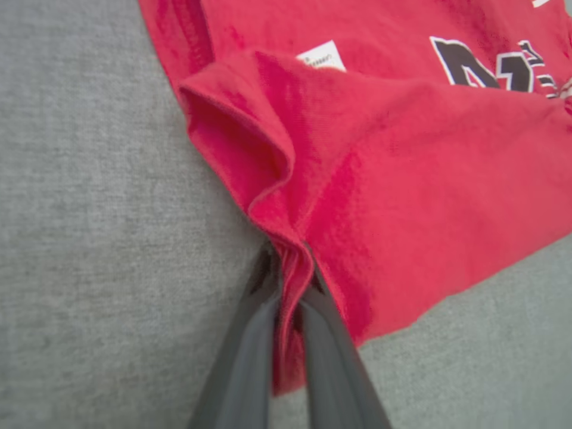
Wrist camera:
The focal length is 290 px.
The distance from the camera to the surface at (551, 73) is 23.1 cm.
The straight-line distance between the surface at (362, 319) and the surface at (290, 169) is 5.7 cm.
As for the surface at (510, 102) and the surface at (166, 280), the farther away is the surface at (510, 102).
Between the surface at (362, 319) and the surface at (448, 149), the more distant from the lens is the surface at (448, 149).
